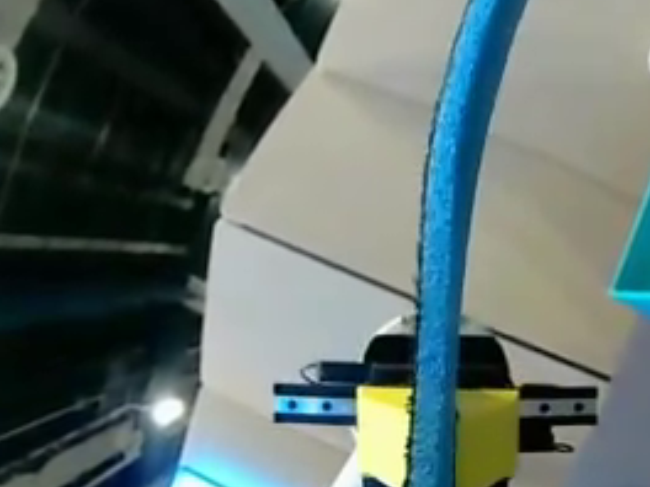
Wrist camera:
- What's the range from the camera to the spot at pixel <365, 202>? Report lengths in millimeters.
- Along the camera's viewing axis, the spot at pixel <365, 202> is 1753 mm out.
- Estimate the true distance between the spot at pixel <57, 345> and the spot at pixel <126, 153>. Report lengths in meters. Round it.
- The spot at pixel <126, 153> lies at a distance from the spot at pixel <57, 345> of about 2.03 m.
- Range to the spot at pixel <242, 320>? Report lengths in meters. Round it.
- The spot at pixel <242, 320> lies at roughly 1.90 m from the camera.
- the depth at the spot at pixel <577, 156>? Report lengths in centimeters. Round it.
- From where the picture was taken, the spot at pixel <577, 156> is about 172 cm away.
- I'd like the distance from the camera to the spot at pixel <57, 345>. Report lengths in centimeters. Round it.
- The spot at pixel <57, 345> sits 492 cm from the camera.
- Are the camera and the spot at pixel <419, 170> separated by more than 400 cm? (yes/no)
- No
